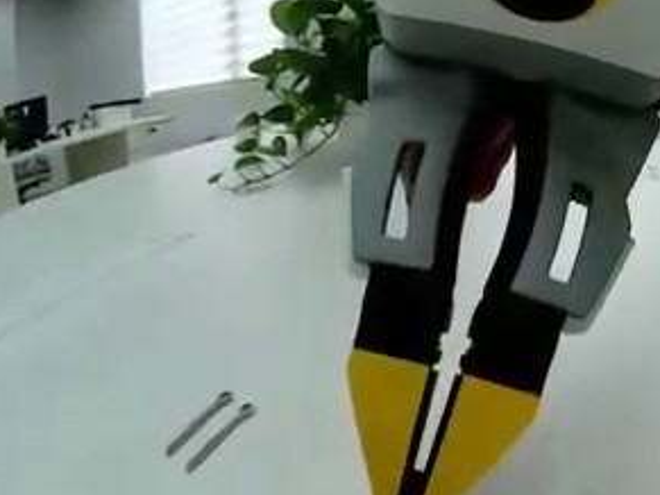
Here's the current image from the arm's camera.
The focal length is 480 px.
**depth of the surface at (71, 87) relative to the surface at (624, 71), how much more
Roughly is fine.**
4.5 m.

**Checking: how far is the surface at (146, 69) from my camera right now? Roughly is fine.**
That's 3.8 m.

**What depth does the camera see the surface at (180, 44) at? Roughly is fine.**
The surface at (180, 44) sits about 3.5 m away.

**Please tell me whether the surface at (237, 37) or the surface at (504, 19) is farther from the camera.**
My answer is the surface at (237, 37).

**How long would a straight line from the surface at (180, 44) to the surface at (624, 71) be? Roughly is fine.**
About 4.0 m, straight-line.

